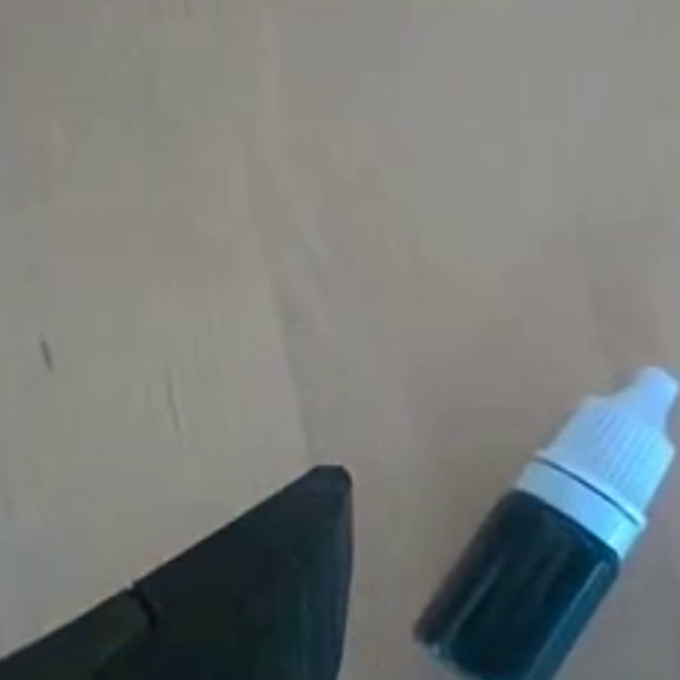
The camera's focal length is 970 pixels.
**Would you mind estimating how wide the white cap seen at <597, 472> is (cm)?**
Best guess: 1.4 centimetres.

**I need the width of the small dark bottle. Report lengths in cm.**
About 1.7 centimetres across.

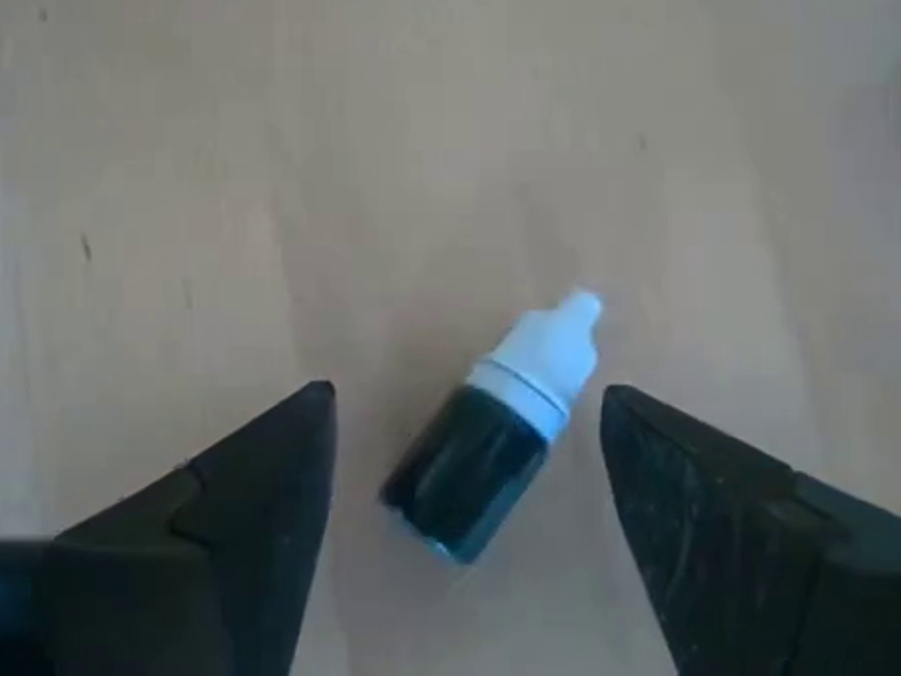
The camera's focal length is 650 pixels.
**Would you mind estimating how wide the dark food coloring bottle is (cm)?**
Best guess: 1.6 centimetres.

